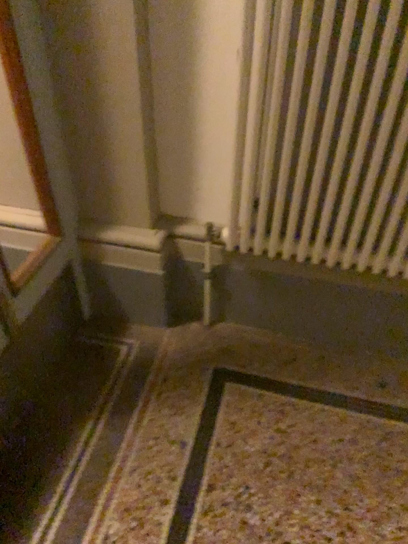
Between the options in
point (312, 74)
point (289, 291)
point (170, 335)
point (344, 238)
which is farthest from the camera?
point (170, 335)

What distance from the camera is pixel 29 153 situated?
137 cm

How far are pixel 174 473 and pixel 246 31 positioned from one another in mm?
1225

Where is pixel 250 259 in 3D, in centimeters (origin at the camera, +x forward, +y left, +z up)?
(158, -17, 2)

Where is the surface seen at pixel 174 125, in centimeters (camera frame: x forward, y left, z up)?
(140, 9, 43)

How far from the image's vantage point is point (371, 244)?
4.44 feet

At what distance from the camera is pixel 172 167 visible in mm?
1501

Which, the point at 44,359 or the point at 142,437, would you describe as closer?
the point at 142,437

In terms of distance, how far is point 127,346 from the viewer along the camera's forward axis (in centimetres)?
172

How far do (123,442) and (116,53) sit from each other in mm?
1129

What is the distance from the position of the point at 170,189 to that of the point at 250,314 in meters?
0.58

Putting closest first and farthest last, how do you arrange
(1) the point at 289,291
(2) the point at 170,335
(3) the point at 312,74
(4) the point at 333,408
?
(3) the point at 312,74, (4) the point at 333,408, (1) the point at 289,291, (2) the point at 170,335

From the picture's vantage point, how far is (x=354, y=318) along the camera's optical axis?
1655mm

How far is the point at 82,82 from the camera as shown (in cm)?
127

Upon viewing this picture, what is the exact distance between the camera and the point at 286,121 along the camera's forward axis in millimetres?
1185

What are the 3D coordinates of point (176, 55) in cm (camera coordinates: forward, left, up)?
(126, 7, 58)

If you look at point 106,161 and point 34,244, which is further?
point 34,244

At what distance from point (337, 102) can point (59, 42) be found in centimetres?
75

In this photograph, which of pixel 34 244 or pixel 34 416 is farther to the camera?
pixel 34 244

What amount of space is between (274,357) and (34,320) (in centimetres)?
85

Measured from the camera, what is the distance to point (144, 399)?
154cm

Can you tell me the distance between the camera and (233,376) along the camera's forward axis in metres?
1.63

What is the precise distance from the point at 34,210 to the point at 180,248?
21.0 inches
